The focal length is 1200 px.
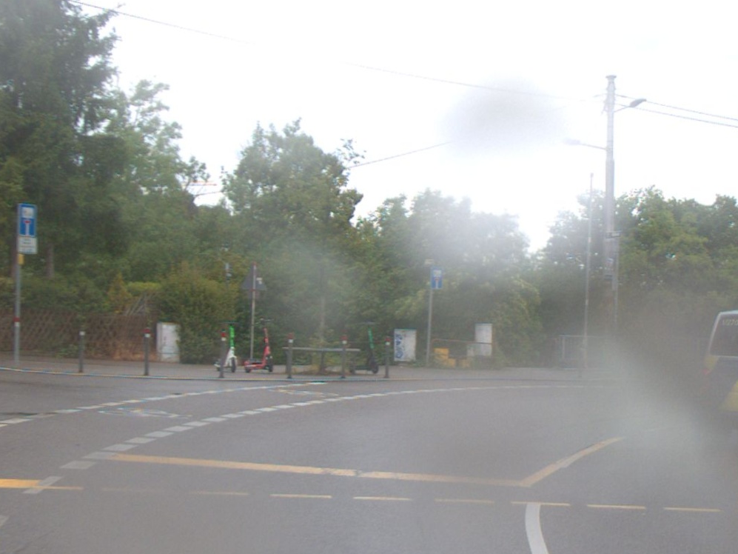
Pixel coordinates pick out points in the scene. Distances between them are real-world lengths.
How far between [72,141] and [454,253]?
1341cm

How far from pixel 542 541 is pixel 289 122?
5107 cm

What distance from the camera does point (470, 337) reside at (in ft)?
131

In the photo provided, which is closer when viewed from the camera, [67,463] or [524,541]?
[524,541]

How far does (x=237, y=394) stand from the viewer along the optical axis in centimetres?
2092

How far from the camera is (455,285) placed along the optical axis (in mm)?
38485

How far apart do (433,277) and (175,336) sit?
8.31m

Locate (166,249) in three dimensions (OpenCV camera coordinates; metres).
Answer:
(-8.21, -1.05, 48.88)

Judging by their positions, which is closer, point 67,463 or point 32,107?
point 67,463

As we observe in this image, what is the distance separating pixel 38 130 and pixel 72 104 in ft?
6.01

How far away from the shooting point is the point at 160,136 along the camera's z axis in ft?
190

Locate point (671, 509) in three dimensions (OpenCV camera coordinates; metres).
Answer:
(2.73, 2.00, 10.68)

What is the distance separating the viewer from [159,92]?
188 ft

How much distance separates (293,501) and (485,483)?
2.54 meters

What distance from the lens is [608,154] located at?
133ft

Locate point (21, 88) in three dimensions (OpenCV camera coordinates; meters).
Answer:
(-9.61, -4.96, 33.53)

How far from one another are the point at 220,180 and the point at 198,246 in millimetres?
10997

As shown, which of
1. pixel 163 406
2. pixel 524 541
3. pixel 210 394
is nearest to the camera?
pixel 524 541

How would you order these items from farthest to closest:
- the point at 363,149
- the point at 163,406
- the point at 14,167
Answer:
the point at 14,167, the point at 363,149, the point at 163,406

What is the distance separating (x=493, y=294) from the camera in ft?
131

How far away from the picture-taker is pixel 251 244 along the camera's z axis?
51.9 metres

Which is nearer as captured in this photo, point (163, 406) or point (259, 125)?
point (163, 406)

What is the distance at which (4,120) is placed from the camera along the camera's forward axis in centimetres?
3276
